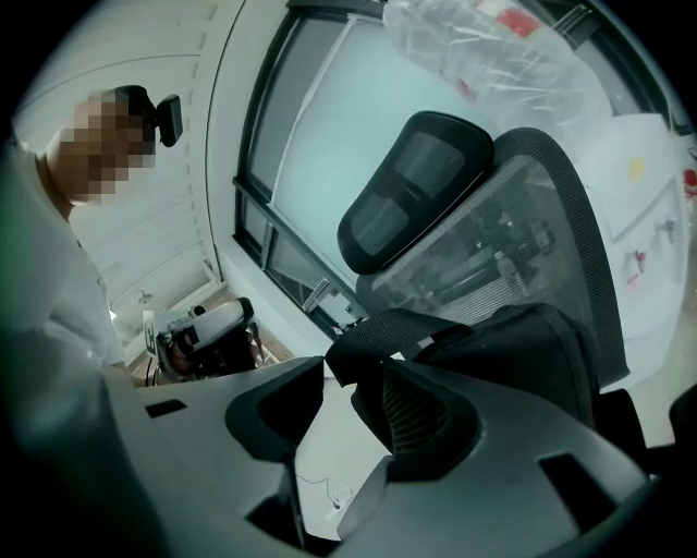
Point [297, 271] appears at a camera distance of 2.00 m.
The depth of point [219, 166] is 1.16 m.
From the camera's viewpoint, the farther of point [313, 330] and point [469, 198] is point [313, 330].
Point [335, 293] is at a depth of 1.84 m.
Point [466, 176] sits 0.20 m from the camera.
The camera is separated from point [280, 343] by 2.60 m.
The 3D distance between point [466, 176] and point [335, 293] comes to 1.70 m.
